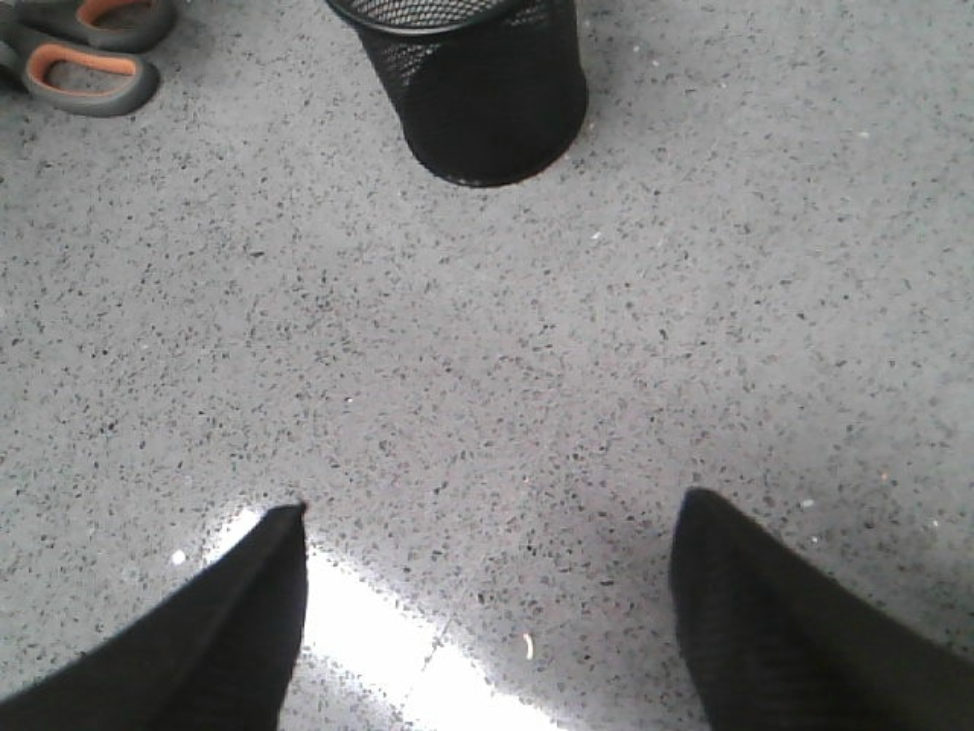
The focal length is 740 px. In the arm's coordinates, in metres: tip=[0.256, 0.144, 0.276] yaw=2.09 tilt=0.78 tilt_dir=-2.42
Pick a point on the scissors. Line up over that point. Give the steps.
Scissors: at (28, 52)
Spot straight below the gripper: (586, 614)
Gap right in the picture ≈ -0.258 m
Gap up in the picture ≈ 0.278 m
Picture right, in the arm's axes = (cos(yaw), sin(yaw)) = (cos(2.09), sin(2.09)) = (-0.496, 0.868)
Picture up, in the arm's axes = (-sin(yaw), cos(yaw)) = (-0.868, -0.496)
Move = gap right × picture right + gap up × picture up = -0.258 × (-0.496, 0.868) + 0.278 × (-0.868, -0.496) = (-0.113, -0.362) m
Goal = tip + move = (0.256, 0.144) + (-0.113, -0.362) = (0.143, -0.218) m
Distance to move = √((-0.113)² + (-0.362)²) = 0.379 m
Lined up before the move (within 0.02 m)? 0.379 ≥ 0.02, so no
